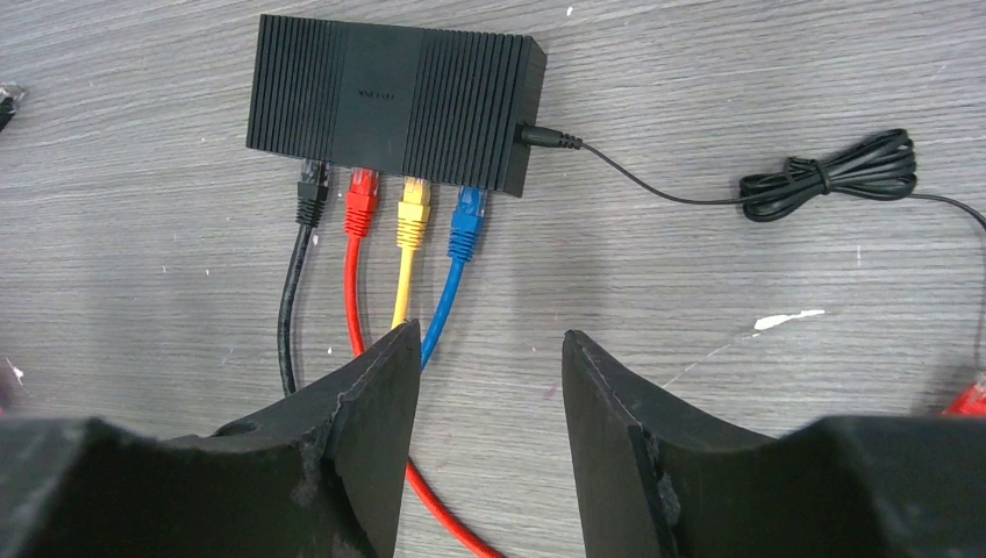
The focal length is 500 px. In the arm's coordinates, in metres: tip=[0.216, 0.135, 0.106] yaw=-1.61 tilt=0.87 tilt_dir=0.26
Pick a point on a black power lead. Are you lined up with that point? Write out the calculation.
Black power lead: pixel (867, 173)
Where the gripper would land if lowered straight down: (556, 303)
Error right in the picture ≈ 0.124 m
Error up in the picture ≈ 0.056 m
Picture right, in the arm's axes = (cos(yaw), sin(yaw)) = (cos(-1.61), sin(-1.61)) = (-0.039, -0.999)
Picture up, in the arm's axes = (-sin(yaw), cos(yaw)) = (0.999, -0.039)
Move = error right × picture right + error up × picture up = 0.124 × (-0.039, -0.999) + 0.056 × (0.999, -0.039) = (0.051, -0.126) m
Goal = tip + move = (0.216, 0.135) + (0.051, -0.126) = (0.267, 0.009) m
Length of the move = √(0.051² + (-0.126)²) = 0.136 m
Lined up (within 0.02 m)? 0.136 ≥ 0.02, so no
